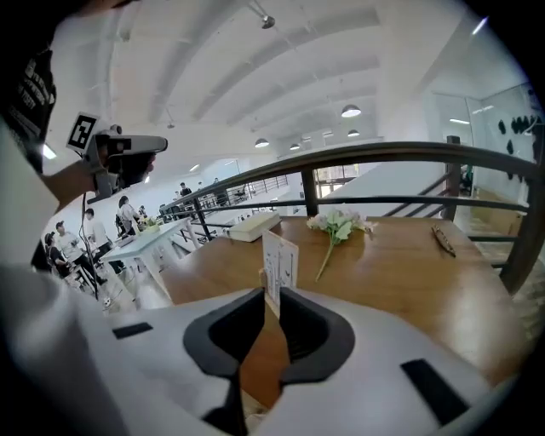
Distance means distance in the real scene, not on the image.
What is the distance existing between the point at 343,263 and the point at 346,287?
0.070 meters

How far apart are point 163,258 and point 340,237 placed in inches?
126.90

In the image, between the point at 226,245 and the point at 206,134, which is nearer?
the point at 226,245

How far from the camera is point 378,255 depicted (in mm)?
254

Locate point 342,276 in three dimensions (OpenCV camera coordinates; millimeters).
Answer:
(147, 114, 238)

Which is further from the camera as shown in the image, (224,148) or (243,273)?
(224,148)

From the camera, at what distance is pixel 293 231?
0.502 metres

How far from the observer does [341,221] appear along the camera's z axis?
0.365 meters

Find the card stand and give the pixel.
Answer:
[280, 260]

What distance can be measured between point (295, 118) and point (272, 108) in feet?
4.216

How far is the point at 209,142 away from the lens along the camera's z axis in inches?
160.77

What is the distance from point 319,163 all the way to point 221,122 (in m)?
5.555

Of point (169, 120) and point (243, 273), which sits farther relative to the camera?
point (169, 120)

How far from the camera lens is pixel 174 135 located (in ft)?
10.486

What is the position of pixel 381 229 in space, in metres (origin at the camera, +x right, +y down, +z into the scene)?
(0.352, 0.024, 0.340)

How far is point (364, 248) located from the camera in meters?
0.292

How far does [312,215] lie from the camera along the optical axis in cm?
66.4

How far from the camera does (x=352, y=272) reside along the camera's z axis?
0.778 feet
